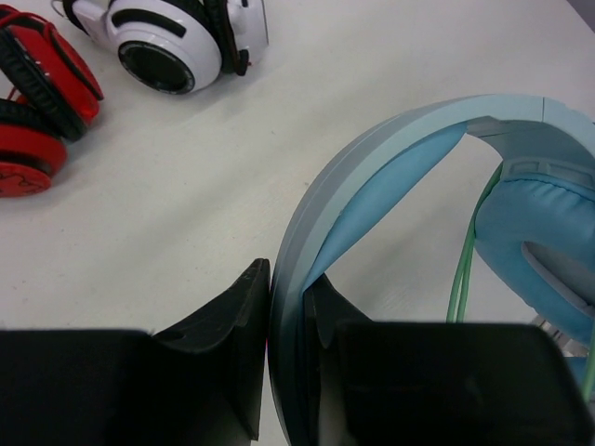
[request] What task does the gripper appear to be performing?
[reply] The gripper appears to be grasping or handling a pair of light blue headphones by the headband.
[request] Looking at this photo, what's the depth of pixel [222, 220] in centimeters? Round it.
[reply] 35
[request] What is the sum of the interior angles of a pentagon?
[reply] 540 degrees
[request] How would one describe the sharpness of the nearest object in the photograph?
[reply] Slightly soft
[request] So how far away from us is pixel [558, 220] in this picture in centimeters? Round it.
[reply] 15
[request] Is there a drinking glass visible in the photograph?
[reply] No, there is no drinking glass visible in the photograph.
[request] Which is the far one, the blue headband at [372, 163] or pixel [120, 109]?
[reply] pixel [120, 109]
